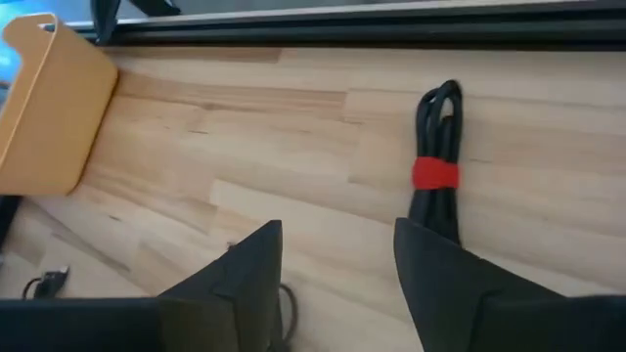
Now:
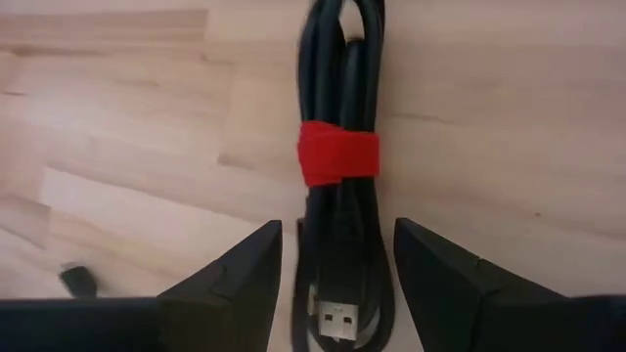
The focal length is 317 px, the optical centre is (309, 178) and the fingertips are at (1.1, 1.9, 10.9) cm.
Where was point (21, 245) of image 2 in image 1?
[190, 232]
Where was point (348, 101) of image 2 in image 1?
[444, 147]
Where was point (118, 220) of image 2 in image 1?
[270, 216]
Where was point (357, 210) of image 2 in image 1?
[447, 205]
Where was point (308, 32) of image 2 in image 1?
[424, 111]
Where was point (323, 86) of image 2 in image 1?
[430, 139]
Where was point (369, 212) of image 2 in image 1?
[452, 208]
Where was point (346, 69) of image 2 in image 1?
[444, 131]
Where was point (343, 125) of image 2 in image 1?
[442, 160]
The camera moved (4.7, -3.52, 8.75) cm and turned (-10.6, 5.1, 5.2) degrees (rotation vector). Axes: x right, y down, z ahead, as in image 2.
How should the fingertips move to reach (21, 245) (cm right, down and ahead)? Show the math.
Match in image 1: (190, 232)
Lens distortion: small
With the camera's turn undone = (190, 232) rotated by (10.6, -5.1, -5.2) degrees = (162, 186)
Disparity in x = 162 - 21 = 141 px
Pixels from centre = 162 - 309 = -147 px
Depth = (focal length * move right - pixels from centre * move ahead) / disparity = (317 * 4.7 - (-147) * 8.75) / 141 = (1489.9 - (-1286.25)) / 141 = 2776.15 / 141 = 19.7 cm
Right of the camera: about -18.2 cm
Down from the camera: about 4.2 cm
From the fingertips = (right, down, depth) - fingertips = (-18.2, 4.2, 19.7) - (1.1, 1.9, 10.9) = (-19.3, 2.3, 8.8) cm
Would closing now pinch that exact spot? no
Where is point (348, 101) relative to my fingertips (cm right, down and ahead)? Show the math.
Match in image 1: (444, 147)
Lens distortion: small
With the camera's turn undone = (444, 147) rotated by (10.6, -5.1, -5.2) degrees = (410, 77)
Disparity in x = 410 - 348 = 62 px
Pixels from centre = 410 - 309 = 101 px
Depth = (focal length * move right - pixels from centre * move ahead) / disparity = (317 * 4.7 - 101 * 8.75) / 62 = (1489.9 - 883.75) / 62 = 606.15 / 62 = 9.8 cm
Right of the camera = (x - centre x) * depth / focal length = (348 - 309) * 9.8 / 317 = 1.2 cm
Down from the camera = (y - centre y) * depth / focal length = (101 - 178) * 9.8 / 317 = -2.4 cm
From the fingertips = (right, down, depth) - fingertips = (1.2, -2.4, 9.8) - (1.1, 1.9, 10.9) = (0.1, -4.3, -1.1) cm
Would closing now pinch that exact spot? no
